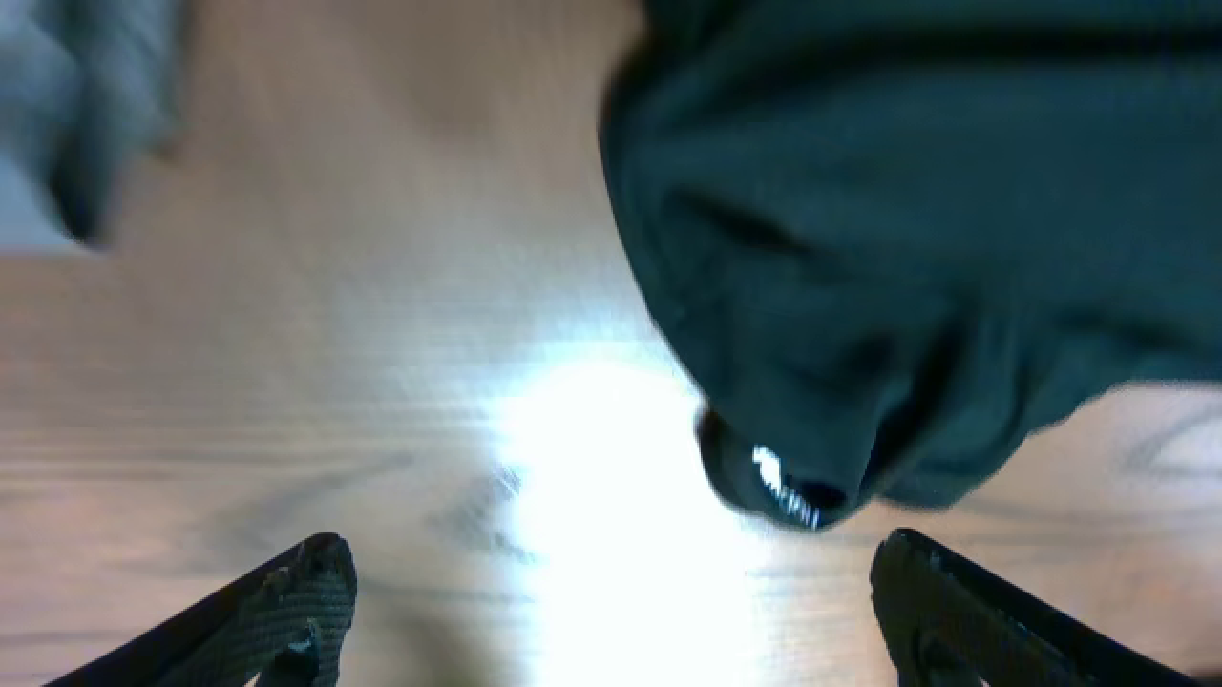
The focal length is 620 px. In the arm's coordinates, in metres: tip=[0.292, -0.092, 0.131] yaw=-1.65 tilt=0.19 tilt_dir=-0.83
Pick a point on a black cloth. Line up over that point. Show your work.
Black cloth: at (913, 174)
Going straight down, the gripper lands at: (562, 316)
Gap right in the image: about 0.127 m
Gap up in the image: about 0.052 m
Image right, in the arm's axes = (cos(yaw), sin(yaw)) = (cos(-1.65), sin(-1.65)) = (-0.079, -0.997)
Image up, in the arm's axes = (-sin(yaw), cos(yaw)) = (0.997, -0.079)
Move = gap right * image right + gap up * image up = 0.127 * (-0.079, -0.997) + 0.052 * (0.997, -0.079) = (0.042, -0.131) m
Target = tip + move = (0.292, -0.092) + (0.042, -0.131) = (0.334, -0.223) m
Distance to move = sqrt(0.042^2 + (-0.131)^2) = 0.138 m
Lined up before moving (within 0.02 m)? 0.138 >= 0.02, so no
